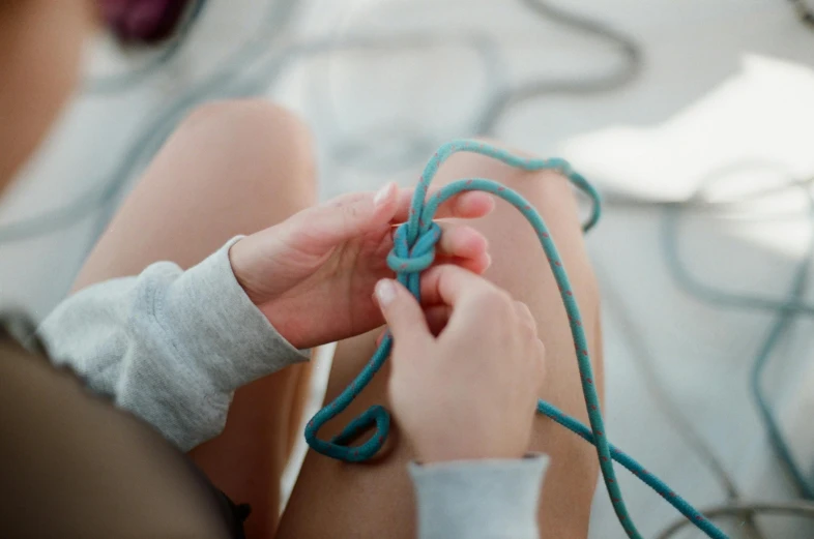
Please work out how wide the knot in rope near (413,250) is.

Roughly 40 mm

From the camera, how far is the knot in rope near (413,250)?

Roughly 601 mm

